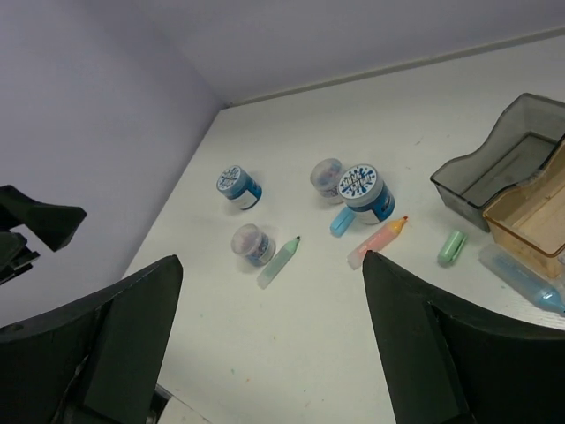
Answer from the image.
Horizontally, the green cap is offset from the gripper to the right.
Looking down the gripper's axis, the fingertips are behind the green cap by 15.8 cm.
